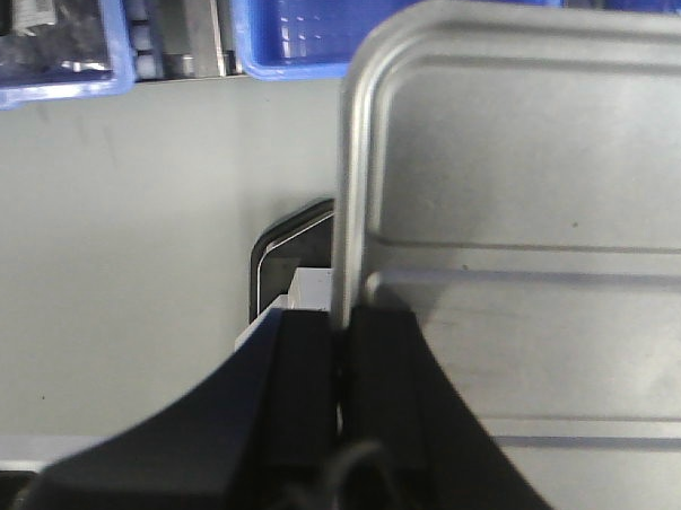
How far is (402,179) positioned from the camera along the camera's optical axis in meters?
0.121

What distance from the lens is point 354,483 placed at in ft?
0.269

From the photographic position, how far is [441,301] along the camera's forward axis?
131 millimetres

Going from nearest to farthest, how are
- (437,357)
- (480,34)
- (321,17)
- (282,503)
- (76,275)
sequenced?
1. (282,503)
2. (480,34)
3. (437,357)
4. (321,17)
5. (76,275)

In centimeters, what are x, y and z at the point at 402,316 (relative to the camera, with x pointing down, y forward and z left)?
(1.3, 11.6, -1.3)

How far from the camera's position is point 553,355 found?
141 mm

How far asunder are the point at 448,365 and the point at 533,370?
2.1cm

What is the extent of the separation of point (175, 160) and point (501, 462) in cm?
95.2

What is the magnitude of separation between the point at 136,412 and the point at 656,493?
1.134m

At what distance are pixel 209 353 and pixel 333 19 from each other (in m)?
0.680

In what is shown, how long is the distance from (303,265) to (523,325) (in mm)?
858

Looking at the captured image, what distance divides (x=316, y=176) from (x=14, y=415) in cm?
75.6

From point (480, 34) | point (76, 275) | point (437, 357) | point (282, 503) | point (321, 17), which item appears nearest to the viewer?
point (282, 503)

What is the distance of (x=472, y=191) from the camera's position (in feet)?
0.405

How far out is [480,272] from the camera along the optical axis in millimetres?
131

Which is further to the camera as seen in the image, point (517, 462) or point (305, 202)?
point (305, 202)

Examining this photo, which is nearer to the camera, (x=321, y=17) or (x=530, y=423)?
(x=530, y=423)

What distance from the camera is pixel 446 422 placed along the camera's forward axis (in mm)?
84

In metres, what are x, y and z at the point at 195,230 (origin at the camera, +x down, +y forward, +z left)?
(-0.043, 0.987, 0.255)

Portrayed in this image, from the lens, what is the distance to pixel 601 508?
154 mm

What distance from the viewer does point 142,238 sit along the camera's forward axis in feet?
3.180

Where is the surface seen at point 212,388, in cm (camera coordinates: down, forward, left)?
(2.1, 8.8, 2.0)

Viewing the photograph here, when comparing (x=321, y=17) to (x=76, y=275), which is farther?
(x=76, y=275)
